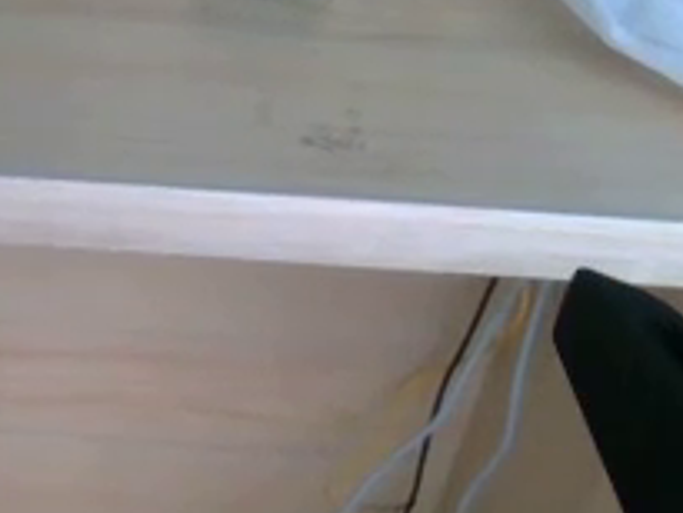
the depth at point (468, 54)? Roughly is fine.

35cm from the camera.

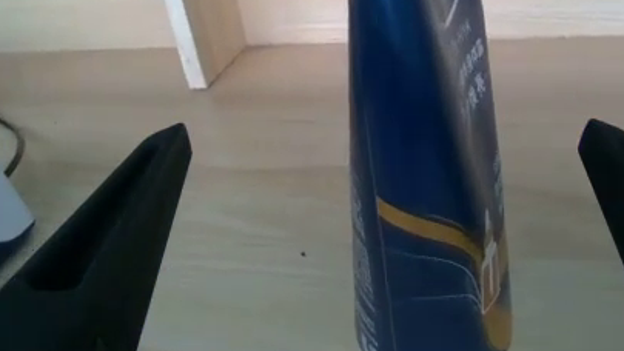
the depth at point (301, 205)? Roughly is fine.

27cm from the camera.

